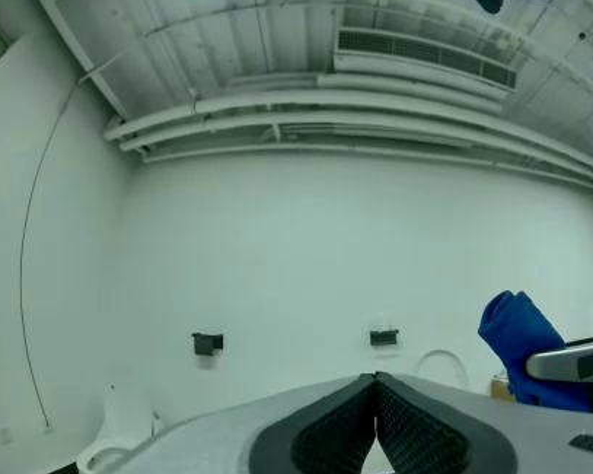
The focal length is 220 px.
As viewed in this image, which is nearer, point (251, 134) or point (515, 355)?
point (515, 355)

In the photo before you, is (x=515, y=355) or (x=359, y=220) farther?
(x=359, y=220)

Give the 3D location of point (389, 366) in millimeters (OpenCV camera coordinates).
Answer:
(545, 817, 1142)

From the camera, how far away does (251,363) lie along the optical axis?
130.4cm

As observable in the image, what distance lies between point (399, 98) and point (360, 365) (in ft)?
5.75

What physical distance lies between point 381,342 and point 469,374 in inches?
27.79

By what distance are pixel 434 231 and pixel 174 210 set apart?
2.03 meters

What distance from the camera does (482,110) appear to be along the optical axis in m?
1.15

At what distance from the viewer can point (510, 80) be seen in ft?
2.93

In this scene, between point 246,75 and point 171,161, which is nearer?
point 246,75

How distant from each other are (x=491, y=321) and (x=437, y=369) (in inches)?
46.97

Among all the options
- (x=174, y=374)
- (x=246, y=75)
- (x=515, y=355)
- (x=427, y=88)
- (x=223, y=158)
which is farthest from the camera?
(x=223, y=158)

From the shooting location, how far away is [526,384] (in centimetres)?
10.4

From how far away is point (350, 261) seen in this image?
1.42 m

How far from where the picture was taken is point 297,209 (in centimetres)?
161.7

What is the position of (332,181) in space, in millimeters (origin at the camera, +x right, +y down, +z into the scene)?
(262, -424, 1658)

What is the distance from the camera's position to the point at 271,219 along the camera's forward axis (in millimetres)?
1620

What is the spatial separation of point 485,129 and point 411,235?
113.0 cm

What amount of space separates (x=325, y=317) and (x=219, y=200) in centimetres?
117.5

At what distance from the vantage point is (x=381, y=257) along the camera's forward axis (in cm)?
139.5

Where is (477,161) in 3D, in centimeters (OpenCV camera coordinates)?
(150.7, -73.0, 146.7)

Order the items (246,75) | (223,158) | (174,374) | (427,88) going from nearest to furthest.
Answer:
(427,88)
(174,374)
(246,75)
(223,158)

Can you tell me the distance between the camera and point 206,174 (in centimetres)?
187.1
